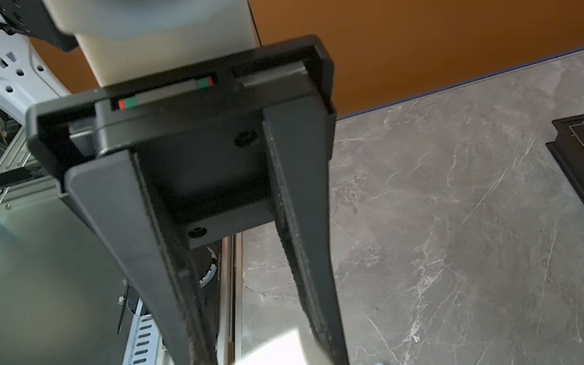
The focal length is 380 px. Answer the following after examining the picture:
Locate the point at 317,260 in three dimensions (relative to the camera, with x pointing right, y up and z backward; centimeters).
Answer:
(0.8, -2.2, -11.0)

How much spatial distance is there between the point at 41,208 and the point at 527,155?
2.743 feet

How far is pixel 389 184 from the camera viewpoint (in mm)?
555

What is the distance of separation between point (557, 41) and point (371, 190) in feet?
1.525

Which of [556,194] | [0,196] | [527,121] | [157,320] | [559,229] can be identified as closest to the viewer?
[157,320]

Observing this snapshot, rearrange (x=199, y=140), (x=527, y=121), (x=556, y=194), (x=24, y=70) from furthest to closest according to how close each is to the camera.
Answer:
(x=527, y=121)
(x=556, y=194)
(x=24, y=70)
(x=199, y=140)

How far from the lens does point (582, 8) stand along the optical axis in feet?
2.185

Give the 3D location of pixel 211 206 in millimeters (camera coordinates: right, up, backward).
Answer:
(-31, -9, -150)

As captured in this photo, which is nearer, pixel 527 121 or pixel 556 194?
pixel 556 194

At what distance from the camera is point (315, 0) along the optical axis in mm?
621

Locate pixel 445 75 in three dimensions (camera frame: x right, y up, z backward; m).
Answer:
(0.285, 0.182, -0.709)

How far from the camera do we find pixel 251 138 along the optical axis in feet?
0.434

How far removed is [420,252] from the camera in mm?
462

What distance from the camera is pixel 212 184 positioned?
142 mm

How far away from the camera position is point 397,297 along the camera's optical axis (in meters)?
0.428

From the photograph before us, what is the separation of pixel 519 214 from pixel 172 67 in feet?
1.530

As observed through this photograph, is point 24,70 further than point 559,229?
No

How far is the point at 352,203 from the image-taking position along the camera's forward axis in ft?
1.800

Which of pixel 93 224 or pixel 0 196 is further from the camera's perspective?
pixel 0 196

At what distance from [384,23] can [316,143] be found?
597 millimetres

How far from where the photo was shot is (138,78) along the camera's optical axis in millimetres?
130

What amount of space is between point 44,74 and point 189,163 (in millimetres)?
347
